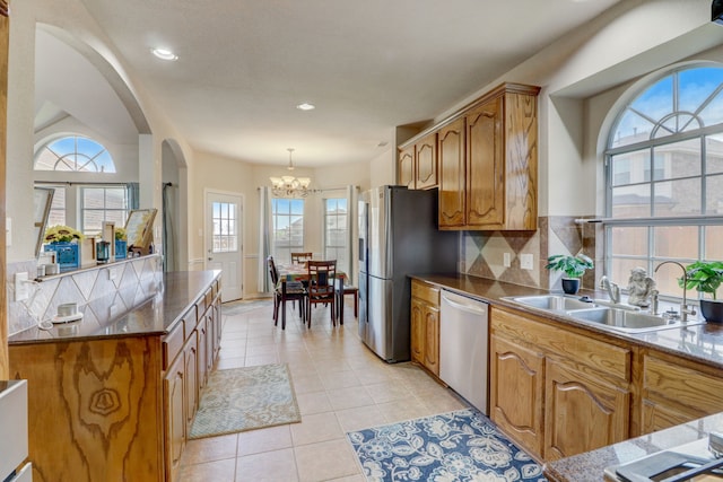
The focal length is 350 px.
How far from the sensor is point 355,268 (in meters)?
6.82

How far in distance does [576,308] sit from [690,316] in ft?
1.83

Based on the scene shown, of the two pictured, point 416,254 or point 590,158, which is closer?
point 590,158

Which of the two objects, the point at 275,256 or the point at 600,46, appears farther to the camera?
the point at 275,256

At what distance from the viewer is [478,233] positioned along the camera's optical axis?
337cm

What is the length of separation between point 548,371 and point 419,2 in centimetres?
221

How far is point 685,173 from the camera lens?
6.60 ft

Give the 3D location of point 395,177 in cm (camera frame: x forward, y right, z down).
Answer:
(446, 44, -81)

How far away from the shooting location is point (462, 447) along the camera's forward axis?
6.97 feet

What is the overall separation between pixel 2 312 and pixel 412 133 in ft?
14.0

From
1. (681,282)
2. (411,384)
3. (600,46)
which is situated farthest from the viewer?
(411,384)

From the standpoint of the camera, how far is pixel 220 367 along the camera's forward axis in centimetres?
338

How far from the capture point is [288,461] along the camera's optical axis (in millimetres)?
2014

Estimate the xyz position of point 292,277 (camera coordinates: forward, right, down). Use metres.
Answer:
(4.85, -0.97, 0.51)

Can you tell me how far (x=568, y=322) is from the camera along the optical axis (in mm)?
1698

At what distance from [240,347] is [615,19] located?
14.1 feet

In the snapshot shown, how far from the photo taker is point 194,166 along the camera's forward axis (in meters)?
5.85

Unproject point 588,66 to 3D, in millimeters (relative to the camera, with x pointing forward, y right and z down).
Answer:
(2225, 1454, -1124)

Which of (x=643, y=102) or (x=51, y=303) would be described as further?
(x=643, y=102)

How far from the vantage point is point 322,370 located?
10.9 ft

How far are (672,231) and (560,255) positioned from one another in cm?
60

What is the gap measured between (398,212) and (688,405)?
8.29 feet

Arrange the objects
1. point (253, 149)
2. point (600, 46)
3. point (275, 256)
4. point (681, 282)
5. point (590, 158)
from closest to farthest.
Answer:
point (681, 282), point (600, 46), point (590, 158), point (253, 149), point (275, 256)
